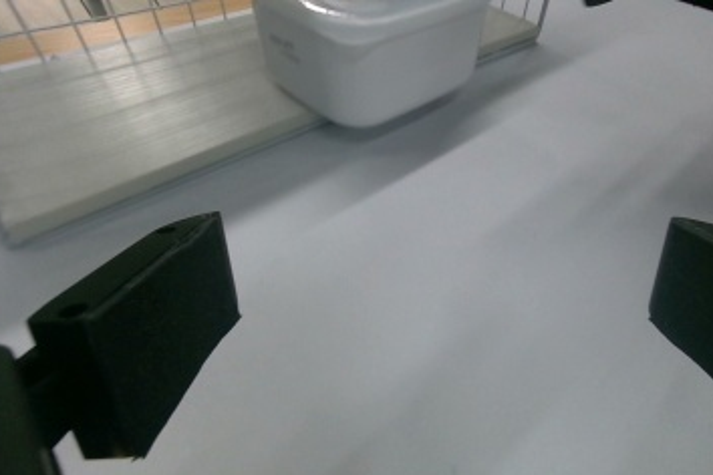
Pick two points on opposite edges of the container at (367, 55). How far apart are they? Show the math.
Real span ~ 12.4 cm
Edges: (268, 63), (474, 63)
Apparent span = 474 - 268 = 206 px
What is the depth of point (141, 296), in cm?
6.5
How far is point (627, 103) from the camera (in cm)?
32.7
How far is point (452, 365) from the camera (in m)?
0.18
